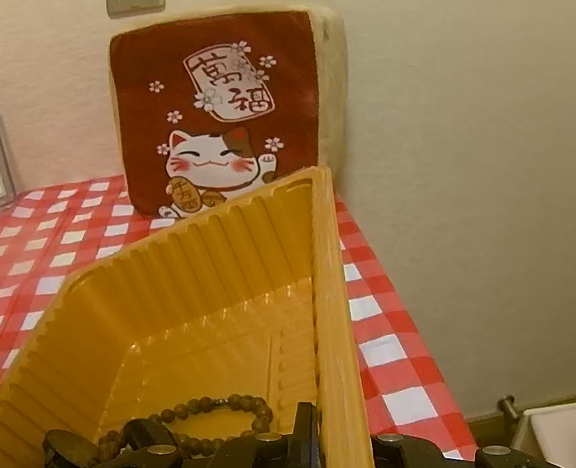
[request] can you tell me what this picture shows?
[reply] a yellow ribbed container with a string of dark beads in it sits on a red and white checkered cloth, with a brown cushion with a cartoon cat on it behind.
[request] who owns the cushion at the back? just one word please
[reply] unknown
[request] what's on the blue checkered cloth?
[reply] the checkered cloth is red and white, not blue
[request] Along the viewing direction, how far away is the surface at (433, 123) (centimetres)? Use a full sentence.
[reply] In this image, the depth of the surface at (433, 123) is roughly 76.9 centimetres.
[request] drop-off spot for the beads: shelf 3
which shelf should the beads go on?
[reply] shelf 3
[request] I'm trying to tell which is farther from the camera, the ribbed yellow plastic tray at (171, 304) or the surface at (352, 228). Use a full sentence.
[reply] Checking the ribbed yellow plastic tray at (171, 304) against the surface at (352, 228), the farther from the camera turns out to be the surface at (352, 228).
